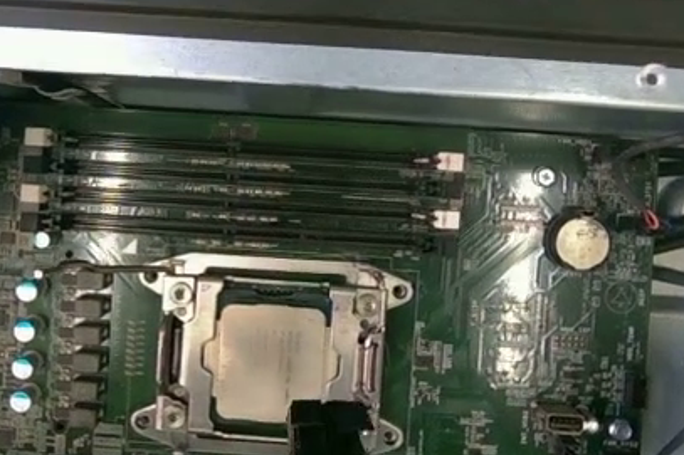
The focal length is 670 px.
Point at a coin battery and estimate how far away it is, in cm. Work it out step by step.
Position in the image: (580, 242)
Opposite edges: (543, 240), (610, 240)
Apparent size = 610 - 543 = 67 px
Actual size ≈ 2.4 cm
Distance from the camera = focal length · actual size / apparent size = 670 · 2.4 / 67 = 24.0 cm
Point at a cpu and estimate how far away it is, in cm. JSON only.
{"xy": [266, 365], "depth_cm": 24.8}
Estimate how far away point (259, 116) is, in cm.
25.4
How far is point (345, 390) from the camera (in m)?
0.247
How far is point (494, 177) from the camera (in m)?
0.255
